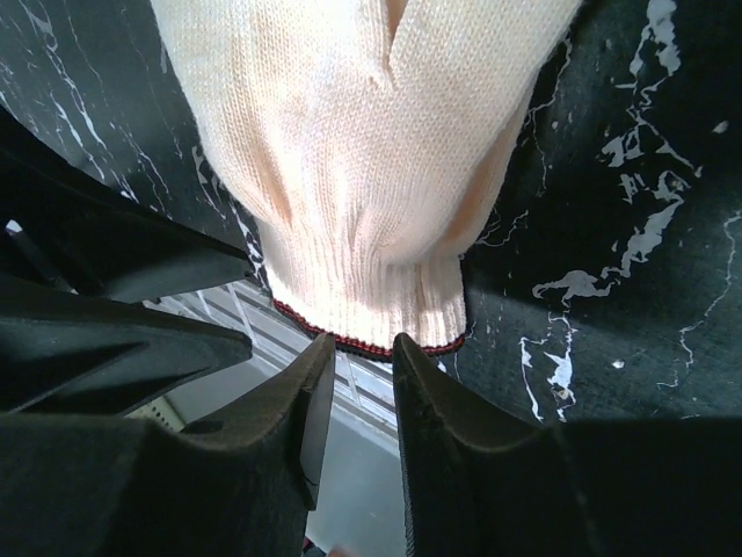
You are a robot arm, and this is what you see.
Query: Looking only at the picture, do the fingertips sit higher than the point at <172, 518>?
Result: Yep
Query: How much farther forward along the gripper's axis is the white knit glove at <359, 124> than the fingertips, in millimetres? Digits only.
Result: 22
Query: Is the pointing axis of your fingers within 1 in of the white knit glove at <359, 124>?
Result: Nope
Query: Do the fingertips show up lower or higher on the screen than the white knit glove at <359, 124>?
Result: Lower
